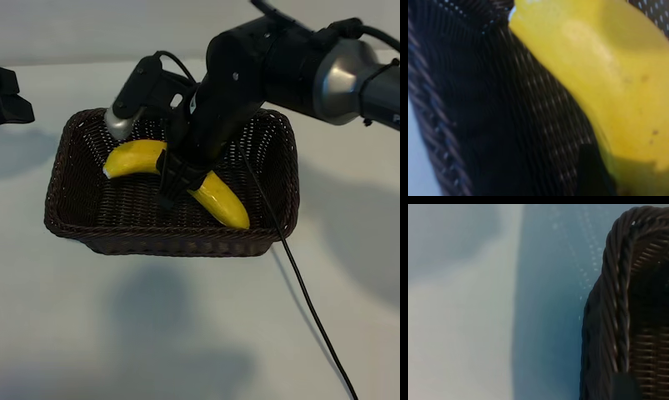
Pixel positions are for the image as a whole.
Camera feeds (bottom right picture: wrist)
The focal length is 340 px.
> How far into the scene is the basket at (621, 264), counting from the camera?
5.7 in
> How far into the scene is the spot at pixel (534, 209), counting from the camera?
8.1 in
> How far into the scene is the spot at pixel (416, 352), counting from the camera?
6.9 in
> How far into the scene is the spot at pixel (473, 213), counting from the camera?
7.6 in
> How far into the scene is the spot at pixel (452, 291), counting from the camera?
7.3 in
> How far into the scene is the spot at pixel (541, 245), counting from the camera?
8.0 in
